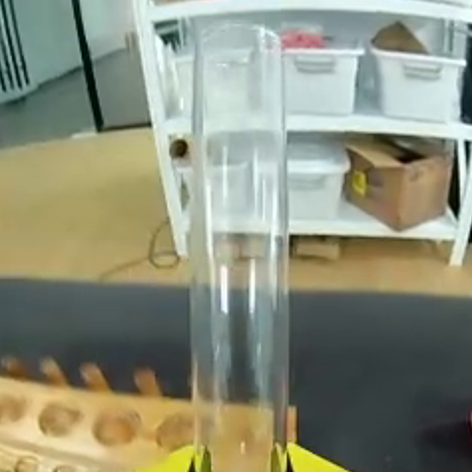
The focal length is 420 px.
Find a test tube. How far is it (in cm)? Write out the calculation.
Pixel: (237, 245)
Opposite edges: (194, 375), (287, 375)
Span in pixels = 287 - 194 = 93 px
Real span ≈ 2.1 cm
Distance = focal length * real span / span in pixels = 420 * 2.1 / 93 = 9.5 cm
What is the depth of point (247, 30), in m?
0.090
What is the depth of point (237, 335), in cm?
9.1
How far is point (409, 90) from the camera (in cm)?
116.2
